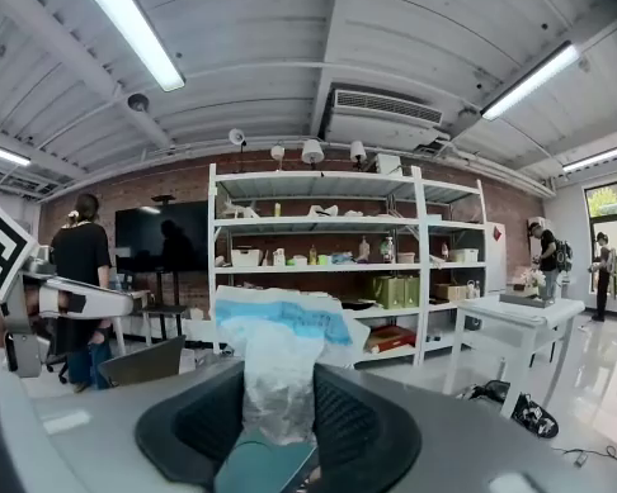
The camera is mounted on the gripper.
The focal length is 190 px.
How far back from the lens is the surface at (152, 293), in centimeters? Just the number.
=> 190.5
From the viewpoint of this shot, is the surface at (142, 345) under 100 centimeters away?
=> no
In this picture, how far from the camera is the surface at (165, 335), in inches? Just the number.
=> 63.9
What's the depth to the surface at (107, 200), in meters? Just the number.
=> 1.996
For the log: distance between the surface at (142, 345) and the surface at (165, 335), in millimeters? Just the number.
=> 615
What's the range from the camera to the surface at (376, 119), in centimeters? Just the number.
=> 189.7
